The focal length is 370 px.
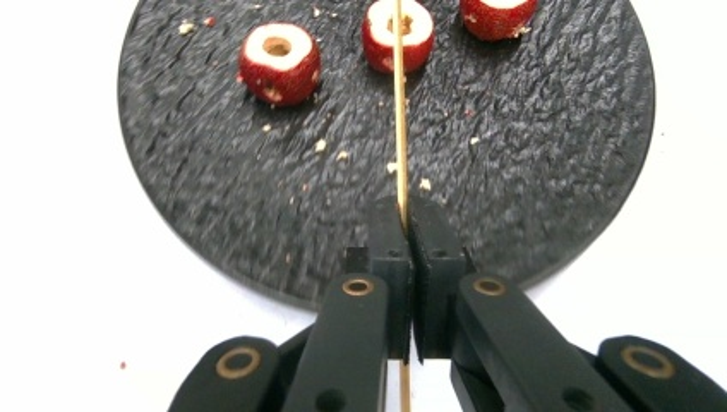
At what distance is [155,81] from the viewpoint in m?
0.144

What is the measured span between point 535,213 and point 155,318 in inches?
5.63

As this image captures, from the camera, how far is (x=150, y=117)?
138mm

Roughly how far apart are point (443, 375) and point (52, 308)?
0.475ft

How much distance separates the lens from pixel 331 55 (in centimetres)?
16.1

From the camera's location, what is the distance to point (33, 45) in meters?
0.174

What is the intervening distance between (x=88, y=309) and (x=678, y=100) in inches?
10.21

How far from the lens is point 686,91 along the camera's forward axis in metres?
0.166

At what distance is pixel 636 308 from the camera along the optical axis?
0.137 m

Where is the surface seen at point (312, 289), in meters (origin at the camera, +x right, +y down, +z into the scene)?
(-0.016, 0.027, 0.118)

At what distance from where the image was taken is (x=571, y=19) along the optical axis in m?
0.158

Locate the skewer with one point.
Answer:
(400, 129)

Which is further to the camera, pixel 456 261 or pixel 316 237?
pixel 316 237

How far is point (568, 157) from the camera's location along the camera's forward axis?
5.46 inches

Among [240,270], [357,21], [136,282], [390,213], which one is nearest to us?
[390,213]

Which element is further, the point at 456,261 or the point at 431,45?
the point at 431,45

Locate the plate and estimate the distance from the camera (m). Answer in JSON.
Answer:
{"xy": [549, 155], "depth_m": 0.141}

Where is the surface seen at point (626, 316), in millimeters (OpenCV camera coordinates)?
(98, 41, 136)

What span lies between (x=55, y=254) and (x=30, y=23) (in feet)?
0.392
